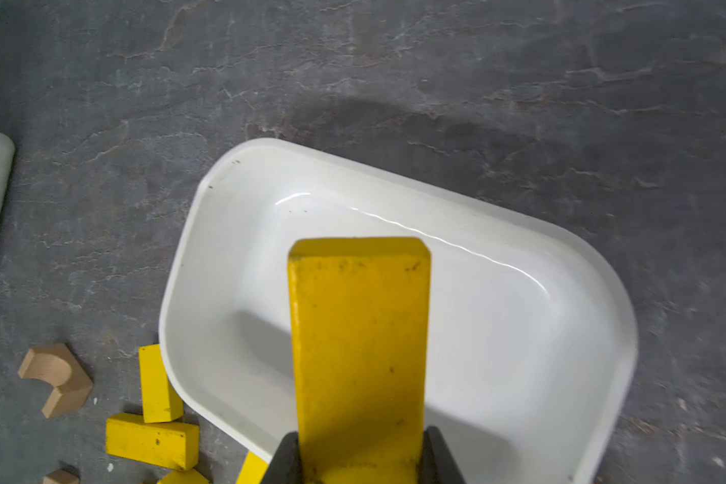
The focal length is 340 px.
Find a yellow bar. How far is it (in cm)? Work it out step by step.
Pixel: (360, 280)
Opposite edges: (298, 408), (423, 408)
Apparent span = 423 - 298 = 125 px
True span ≈ 3.0 cm
Distance from the camera = focal length · true span / apparent span = 340 · 3.0 / 125 = 8.2 cm
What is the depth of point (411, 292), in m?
0.076
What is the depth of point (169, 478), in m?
0.271
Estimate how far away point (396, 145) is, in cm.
24.6
